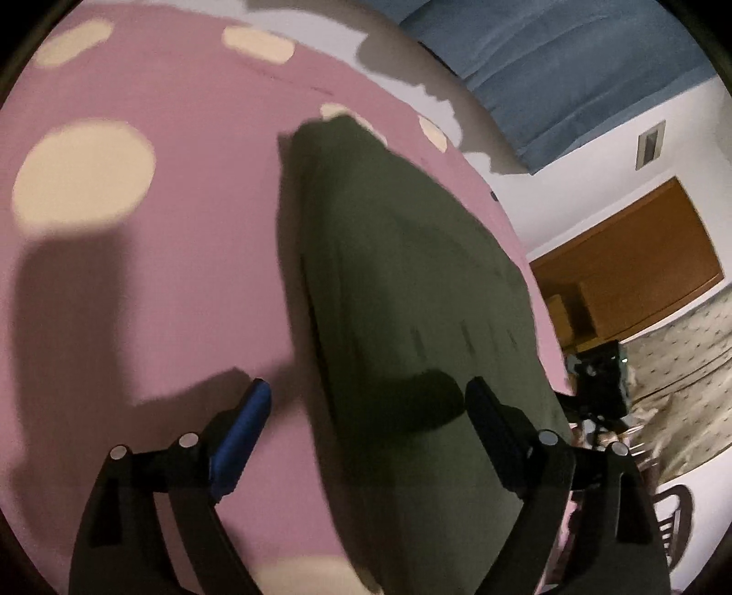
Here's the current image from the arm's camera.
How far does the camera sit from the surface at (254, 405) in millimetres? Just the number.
87

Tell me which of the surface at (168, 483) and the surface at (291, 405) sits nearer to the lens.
surface at (168, 483)

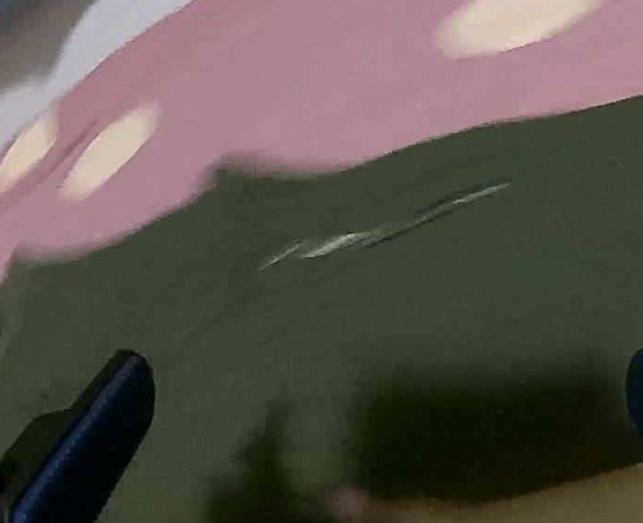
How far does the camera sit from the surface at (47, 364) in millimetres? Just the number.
347

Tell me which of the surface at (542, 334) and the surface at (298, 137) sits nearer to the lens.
surface at (542, 334)

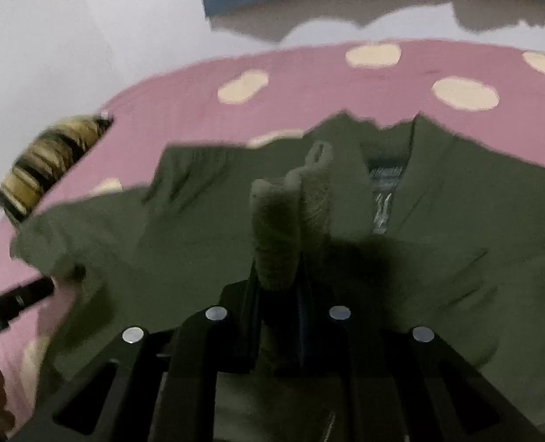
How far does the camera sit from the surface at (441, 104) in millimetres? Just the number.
286

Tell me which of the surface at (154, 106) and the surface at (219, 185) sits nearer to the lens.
surface at (219, 185)

